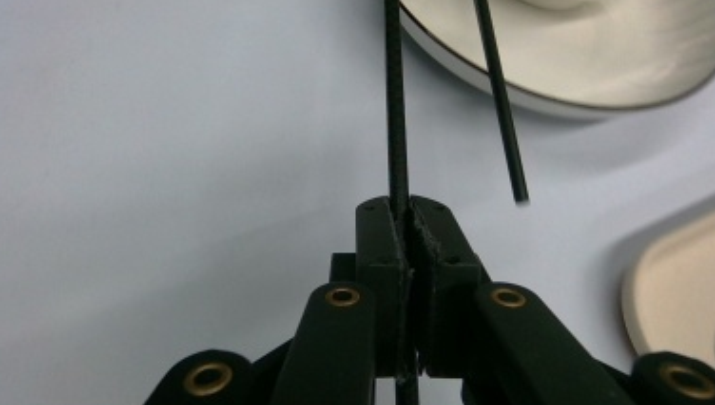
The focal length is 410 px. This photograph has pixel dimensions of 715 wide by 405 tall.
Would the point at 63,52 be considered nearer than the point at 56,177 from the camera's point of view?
No

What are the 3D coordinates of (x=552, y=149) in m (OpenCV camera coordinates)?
(0.092, -0.025, 0.192)

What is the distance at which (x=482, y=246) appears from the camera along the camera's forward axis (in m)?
0.167

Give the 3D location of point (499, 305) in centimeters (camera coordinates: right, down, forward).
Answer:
(2.4, 1.8, 7.0)

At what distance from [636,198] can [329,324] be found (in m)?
0.179

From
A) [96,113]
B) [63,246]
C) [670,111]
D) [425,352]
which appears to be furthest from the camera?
[670,111]

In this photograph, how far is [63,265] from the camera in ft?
0.475

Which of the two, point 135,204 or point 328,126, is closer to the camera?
point 135,204

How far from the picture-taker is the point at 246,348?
0.457 ft

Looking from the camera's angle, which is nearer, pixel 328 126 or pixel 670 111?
pixel 328 126

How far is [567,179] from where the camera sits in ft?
0.608

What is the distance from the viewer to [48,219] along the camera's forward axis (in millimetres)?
151

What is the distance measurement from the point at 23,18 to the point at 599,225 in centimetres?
27.5

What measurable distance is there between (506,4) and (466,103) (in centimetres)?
6.9

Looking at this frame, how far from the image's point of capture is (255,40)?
0.201 meters

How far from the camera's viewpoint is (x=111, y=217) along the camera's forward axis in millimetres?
154

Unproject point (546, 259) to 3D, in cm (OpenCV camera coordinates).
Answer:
(7.7, 2.3, 16.7)

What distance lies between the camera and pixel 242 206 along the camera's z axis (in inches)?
6.39

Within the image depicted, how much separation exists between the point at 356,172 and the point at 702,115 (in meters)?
0.190

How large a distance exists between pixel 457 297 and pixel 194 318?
0.102 m

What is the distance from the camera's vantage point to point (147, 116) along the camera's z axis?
175 mm

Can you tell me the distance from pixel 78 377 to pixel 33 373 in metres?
0.014

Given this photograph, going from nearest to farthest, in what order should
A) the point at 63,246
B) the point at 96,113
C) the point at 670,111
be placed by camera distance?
1. the point at 63,246
2. the point at 96,113
3. the point at 670,111
